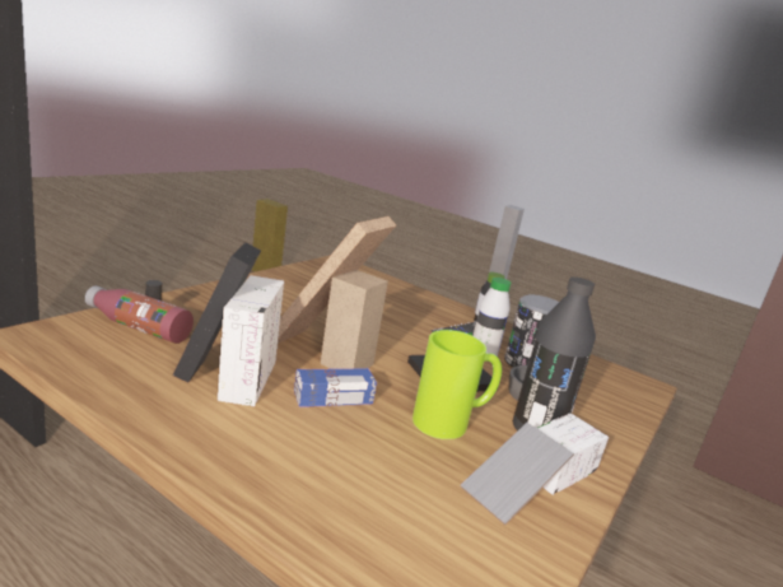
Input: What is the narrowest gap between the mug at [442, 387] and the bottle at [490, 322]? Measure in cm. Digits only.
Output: 17.3
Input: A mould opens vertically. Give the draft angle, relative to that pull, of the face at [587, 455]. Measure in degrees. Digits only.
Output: 1
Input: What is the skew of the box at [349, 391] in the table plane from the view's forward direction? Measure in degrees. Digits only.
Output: 68
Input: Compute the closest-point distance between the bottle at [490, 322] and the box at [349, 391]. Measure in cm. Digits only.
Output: 22.8
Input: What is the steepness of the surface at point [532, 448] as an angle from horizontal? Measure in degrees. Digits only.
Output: 29
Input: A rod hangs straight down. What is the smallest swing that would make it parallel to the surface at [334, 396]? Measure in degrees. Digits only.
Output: 0
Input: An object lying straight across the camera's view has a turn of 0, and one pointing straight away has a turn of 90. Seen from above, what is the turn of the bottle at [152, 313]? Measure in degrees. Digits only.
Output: 22
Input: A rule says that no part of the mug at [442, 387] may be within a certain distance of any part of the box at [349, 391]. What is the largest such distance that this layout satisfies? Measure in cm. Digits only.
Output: 5.4
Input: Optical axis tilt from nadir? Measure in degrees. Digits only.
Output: 70
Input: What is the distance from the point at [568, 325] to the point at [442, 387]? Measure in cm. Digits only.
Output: 16.5
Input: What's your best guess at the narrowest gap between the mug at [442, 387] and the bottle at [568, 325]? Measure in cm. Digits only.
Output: 3.1
